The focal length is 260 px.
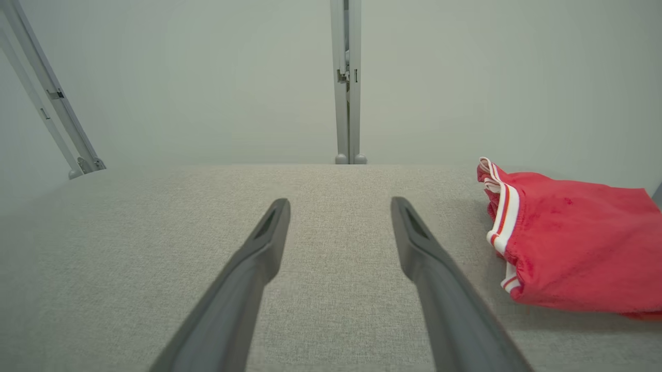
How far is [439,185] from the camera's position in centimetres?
41.0

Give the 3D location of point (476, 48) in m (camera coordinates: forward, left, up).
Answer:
(0.647, -0.379, 0.353)

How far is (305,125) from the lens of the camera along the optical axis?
0.825m

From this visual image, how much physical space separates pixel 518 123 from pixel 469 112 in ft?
0.480

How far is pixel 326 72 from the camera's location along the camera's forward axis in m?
0.735

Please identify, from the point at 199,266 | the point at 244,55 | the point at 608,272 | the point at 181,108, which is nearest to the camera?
the point at 608,272

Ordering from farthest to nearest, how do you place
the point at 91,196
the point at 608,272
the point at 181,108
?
the point at 181,108 → the point at 91,196 → the point at 608,272

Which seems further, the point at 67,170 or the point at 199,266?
the point at 67,170

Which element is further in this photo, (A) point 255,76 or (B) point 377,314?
(A) point 255,76

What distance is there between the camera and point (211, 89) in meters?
0.798

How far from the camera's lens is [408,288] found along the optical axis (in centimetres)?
25.0

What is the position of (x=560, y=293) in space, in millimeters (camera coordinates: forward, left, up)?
(186, -175, -82)

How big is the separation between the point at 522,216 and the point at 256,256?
25.4 cm

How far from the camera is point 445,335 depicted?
0.197ft

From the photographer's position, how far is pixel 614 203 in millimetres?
266

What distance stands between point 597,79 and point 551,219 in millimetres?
707

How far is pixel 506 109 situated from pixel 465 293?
82.9 centimetres

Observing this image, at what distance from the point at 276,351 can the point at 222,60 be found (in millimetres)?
788

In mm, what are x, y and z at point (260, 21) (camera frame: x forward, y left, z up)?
(683, 187, 444)

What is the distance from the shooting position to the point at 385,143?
0.821 meters

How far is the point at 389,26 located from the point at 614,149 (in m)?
0.747

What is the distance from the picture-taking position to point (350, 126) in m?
0.811
